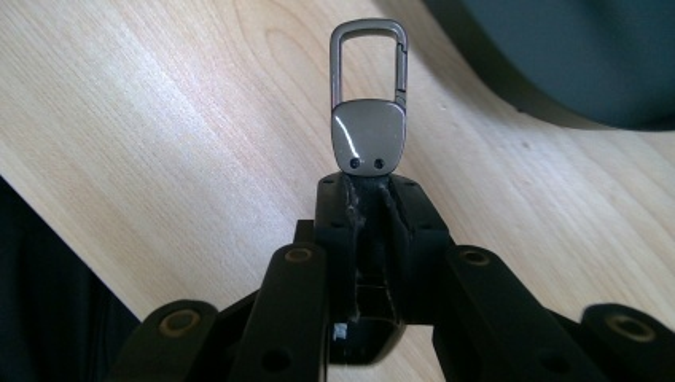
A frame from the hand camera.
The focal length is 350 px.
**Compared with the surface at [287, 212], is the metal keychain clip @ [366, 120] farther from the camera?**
no

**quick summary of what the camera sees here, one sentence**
Black gripper fingers are at a shiny grey metal keychain clip on a light wood-grain surface, with a dark rounded object at the top right.

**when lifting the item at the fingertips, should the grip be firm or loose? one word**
Firm

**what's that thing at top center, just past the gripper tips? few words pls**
A metal keychain clip

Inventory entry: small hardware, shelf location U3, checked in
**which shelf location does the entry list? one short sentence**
The shelf location is U3.

